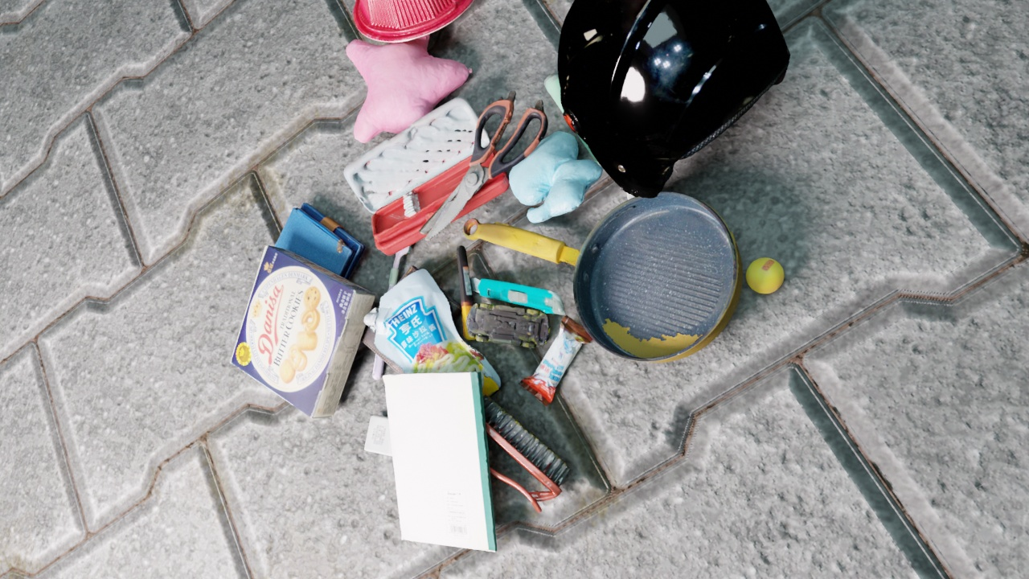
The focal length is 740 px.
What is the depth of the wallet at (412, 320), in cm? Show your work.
Endpoints: (367, 346), (470, 346)
Real size ≈ 13.6 cm
Size in pixels = 470 − 367 = 103 px
Depth = focal length × real size / size in pixels = 740 × 13.6 / 103 = 97.7 cm
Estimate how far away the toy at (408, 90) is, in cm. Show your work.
Endpoints: (358, 71), (471, 71)
Real size ≈ 15.9 cm
Size in pixels = 471 − 358 = 113 px
Depth = focal length × real size / size in pixels = 740 × 15.9 / 113 = 104.1 cm
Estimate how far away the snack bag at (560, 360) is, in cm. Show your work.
Endpoints: (580, 324), (533, 395)
Real size ≈ 10.3 cm
Size in pixels = √((580 − 533)² + (395 − 324)²) = 85 px
Depth = focal length × real size / size in pixels = 740 × 10.3 / 85 = 89.7 cm
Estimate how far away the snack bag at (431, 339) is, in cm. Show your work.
Endpoints: (409, 274), (490, 395)
Real size ≈ 18.5 cm
Size in pixels = √((490 − 409)² + (395 − 274)²) = 146 px
Depth = focal length × real size / size in pixels = 740 × 18.5 / 146 = 93.8 cm
